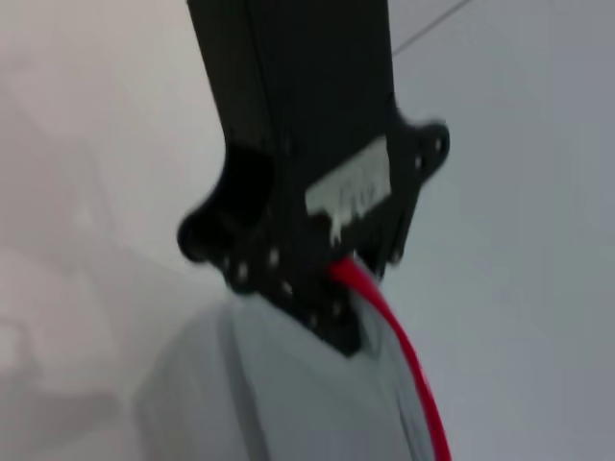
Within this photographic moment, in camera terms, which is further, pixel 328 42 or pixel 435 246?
pixel 435 246

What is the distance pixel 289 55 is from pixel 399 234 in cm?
8.4

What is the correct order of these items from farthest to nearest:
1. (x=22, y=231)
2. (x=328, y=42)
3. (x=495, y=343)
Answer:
(x=495, y=343) → (x=22, y=231) → (x=328, y=42)

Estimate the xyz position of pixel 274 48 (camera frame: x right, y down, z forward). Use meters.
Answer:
(-0.009, -0.041, 0.132)

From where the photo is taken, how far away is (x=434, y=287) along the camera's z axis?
1.474ft

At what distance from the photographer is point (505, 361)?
40.7 cm

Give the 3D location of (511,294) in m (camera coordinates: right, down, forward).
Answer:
(0.144, 0.046, 0.427)

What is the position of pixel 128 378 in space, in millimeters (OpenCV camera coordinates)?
(-100, 79, 316)

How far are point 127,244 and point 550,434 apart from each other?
29.0 cm

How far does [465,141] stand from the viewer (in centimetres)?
47.2

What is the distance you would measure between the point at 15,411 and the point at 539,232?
0.356 metres

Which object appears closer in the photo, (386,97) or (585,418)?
(386,97)

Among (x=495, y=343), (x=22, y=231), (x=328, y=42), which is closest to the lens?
(x=328, y=42)

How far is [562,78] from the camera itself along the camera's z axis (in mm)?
453

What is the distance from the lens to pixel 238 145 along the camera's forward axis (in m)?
0.160

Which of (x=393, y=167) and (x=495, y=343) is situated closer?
(x=393, y=167)

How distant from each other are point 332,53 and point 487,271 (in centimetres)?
32.9

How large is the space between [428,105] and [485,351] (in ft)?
0.687

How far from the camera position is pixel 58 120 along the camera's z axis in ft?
1.111

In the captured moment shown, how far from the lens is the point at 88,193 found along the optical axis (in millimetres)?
336

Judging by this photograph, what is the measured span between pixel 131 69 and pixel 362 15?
0.853 feet

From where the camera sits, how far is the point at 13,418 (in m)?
0.285

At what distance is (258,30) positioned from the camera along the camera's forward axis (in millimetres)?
127
